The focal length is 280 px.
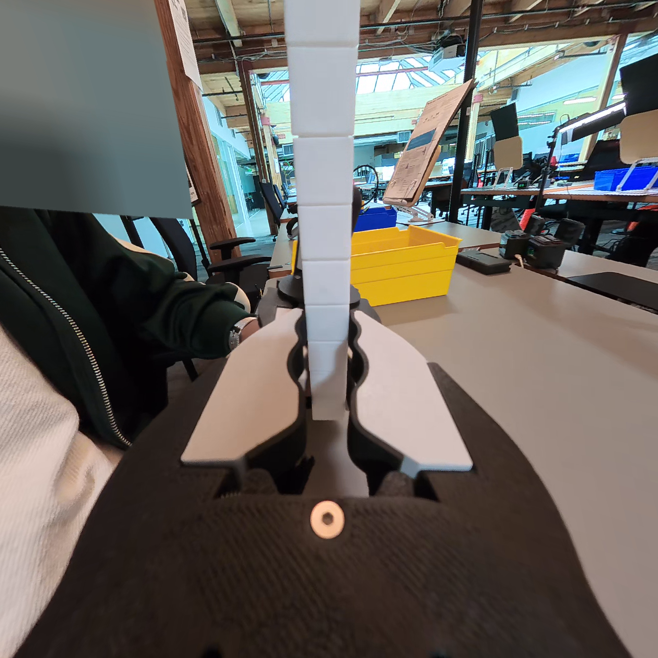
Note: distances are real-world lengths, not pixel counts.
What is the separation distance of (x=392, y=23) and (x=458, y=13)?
3.838 feet

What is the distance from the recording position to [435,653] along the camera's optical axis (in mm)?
38

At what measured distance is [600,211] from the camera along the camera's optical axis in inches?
64.13

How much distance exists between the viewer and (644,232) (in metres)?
1.553

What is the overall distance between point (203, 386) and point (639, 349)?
1.544 ft

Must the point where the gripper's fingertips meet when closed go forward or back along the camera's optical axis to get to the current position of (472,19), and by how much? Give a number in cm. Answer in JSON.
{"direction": "forward", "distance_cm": 105.5}

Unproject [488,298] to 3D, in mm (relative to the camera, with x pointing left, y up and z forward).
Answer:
(-283, 54, 490)

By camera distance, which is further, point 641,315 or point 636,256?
point 636,256

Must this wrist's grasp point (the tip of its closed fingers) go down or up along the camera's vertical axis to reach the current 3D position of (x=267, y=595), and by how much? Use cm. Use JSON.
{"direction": "down", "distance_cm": 4.7}

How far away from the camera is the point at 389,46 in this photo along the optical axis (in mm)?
4812

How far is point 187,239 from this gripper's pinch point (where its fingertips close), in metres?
1.286

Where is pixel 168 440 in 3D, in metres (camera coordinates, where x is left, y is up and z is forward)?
(0.040, -0.027, 0.068)

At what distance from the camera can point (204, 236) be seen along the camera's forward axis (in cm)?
176.5

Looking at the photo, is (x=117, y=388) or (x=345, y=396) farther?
(x=117, y=388)

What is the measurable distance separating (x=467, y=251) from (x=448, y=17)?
6.115 metres

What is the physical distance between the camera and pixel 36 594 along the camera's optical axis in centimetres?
16.0

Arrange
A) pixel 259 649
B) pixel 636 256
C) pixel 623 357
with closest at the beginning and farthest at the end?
pixel 259 649
pixel 623 357
pixel 636 256

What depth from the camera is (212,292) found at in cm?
38.0

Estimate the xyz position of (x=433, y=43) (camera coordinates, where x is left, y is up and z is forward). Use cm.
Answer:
(-182.3, 500.0, 483.8)

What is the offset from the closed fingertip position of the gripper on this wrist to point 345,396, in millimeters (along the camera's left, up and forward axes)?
(-10, -45, 10)

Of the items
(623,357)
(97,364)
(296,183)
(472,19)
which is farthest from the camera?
(472,19)

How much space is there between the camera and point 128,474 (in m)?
0.060

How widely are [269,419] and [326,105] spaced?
9.2 centimetres

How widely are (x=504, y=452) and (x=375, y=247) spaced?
0.630 metres

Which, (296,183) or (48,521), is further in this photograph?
(48,521)

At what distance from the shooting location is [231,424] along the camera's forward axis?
7.2 centimetres

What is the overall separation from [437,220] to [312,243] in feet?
4.399
